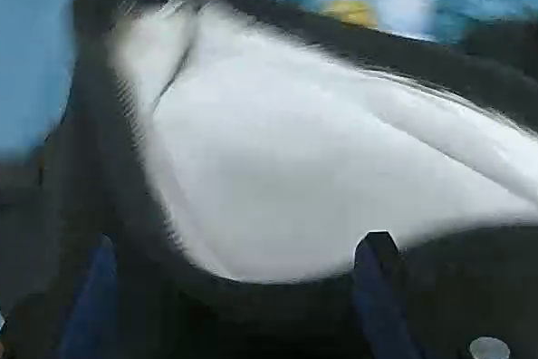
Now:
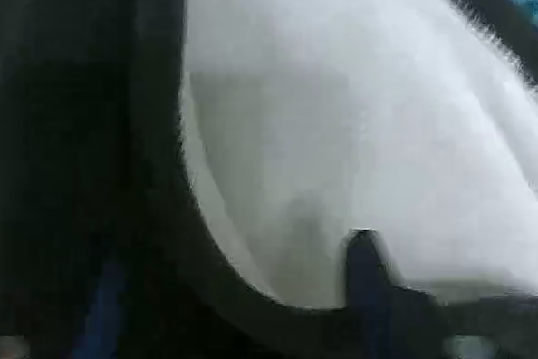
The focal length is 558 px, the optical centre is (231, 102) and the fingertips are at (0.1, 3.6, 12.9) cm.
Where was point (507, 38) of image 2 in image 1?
[403, 66]
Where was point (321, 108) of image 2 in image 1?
[282, 182]
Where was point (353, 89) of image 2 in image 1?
[302, 160]
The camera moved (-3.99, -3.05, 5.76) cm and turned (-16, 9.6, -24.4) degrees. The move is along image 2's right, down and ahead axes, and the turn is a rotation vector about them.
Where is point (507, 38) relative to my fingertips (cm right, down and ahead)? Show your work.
Same point in image 1: (403, 66)
Lens distortion: too large to triangulate
Depth ≈ 17.1 cm
Right of the camera ≈ 9.3 cm
Down from the camera ≈ -2.1 cm
From the fingertips = (right, down, depth) − fingertips = (9.3, -2.1, 17.1) − (0.1, 3.6, 12.9) = (9.2, -5.7, 4.2) cm
Between the fingers? no
